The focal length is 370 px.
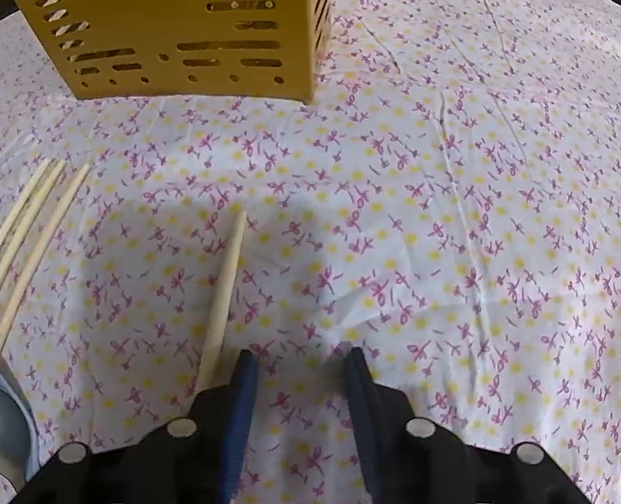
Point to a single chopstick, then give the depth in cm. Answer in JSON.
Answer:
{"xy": [224, 288], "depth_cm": 13.6}

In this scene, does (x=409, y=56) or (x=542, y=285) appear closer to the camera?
(x=542, y=285)

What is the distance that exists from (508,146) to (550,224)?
0.144 feet

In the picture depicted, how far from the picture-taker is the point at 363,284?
0.14 m

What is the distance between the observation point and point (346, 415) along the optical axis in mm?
118

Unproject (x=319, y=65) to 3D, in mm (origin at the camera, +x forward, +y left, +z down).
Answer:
(170, -5, -94)

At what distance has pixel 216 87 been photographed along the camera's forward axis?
17.1cm

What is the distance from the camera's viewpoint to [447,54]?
0.18m

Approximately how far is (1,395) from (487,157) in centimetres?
24.6

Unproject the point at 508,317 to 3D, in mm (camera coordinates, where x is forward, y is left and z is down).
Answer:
(128, -77, 25)

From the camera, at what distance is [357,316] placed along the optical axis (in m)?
0.13

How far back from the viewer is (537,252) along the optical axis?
13.7cm

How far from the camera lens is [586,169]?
0.505 feet

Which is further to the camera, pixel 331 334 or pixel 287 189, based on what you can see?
pixel 287 189

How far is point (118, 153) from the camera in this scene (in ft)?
0.54

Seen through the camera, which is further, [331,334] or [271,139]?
[271,139]

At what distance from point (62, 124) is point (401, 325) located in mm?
212

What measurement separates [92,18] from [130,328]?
0.482 feet
